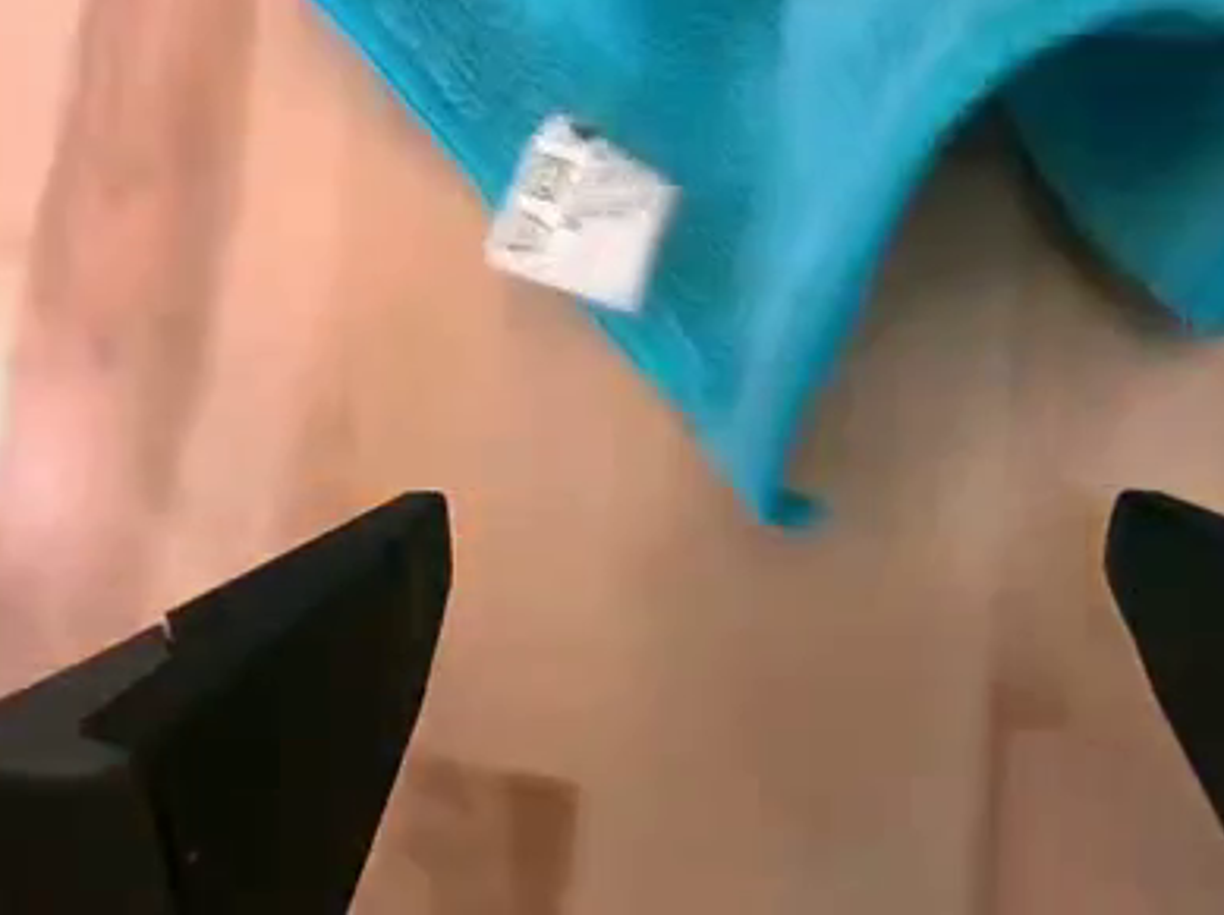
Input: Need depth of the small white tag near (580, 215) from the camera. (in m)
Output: The distance between the lens and the small white tag near (580, 215) is 0.129 m.
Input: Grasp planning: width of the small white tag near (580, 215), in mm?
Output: The physical width of the small white tag near (580, 215) comes out to 21 mm.
